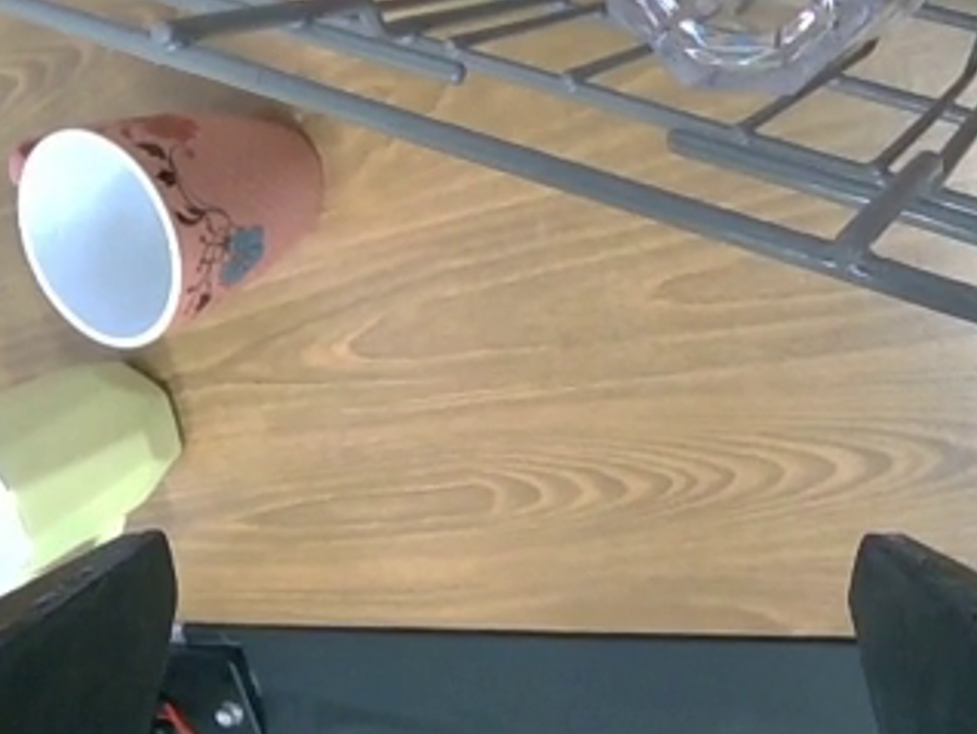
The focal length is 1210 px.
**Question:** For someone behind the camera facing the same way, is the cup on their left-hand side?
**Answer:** Yes.

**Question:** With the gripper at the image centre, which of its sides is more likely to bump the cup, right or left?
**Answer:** Left.

